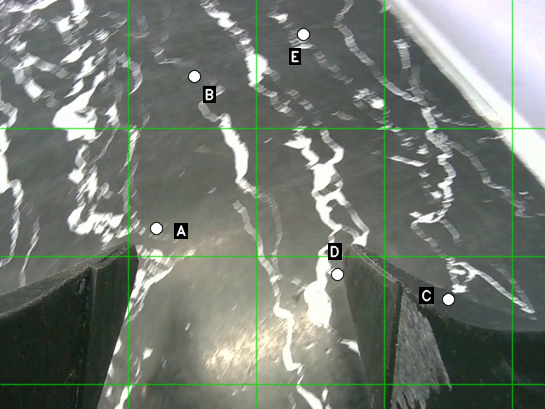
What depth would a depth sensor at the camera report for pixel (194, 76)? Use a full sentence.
The range from the camera to pixel (194, 76) is 9.9 in.
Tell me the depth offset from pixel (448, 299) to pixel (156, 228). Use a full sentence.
The difference in camera distance, pixel (156, 228) minus pixel (448, 299), is 4.4 in.
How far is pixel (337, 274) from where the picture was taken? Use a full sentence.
The range from the camera to pixel (337, 274) is 7.4 in.
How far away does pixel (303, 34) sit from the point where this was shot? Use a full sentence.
By my estimate, pixel (303, 34) is 10.5 in from the camera.
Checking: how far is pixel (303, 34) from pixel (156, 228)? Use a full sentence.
The segment joining pixel (303, 34) and pixel (156, 228) has a length of 6.9 in.
